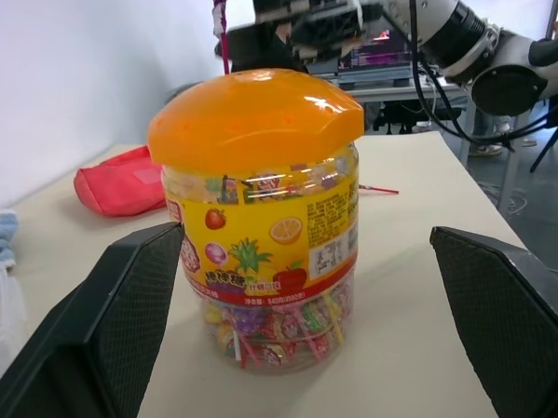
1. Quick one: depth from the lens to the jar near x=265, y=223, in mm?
The range from the camera to the jar near x=265, y=223 is 184 millimetres.
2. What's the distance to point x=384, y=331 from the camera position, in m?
Point x=384, y=331 lies at roughly 0.261 metres from the camera.
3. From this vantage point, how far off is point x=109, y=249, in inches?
Point x=109, y=249 lies at roughly 3.0 inches from the camera.
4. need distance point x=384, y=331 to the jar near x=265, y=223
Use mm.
Straight-line distance, point x=384, y=331 to the jar near x=265, y=223: 138 millimetres.
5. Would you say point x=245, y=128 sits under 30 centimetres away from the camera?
Yes
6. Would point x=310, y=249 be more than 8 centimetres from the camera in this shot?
Yes
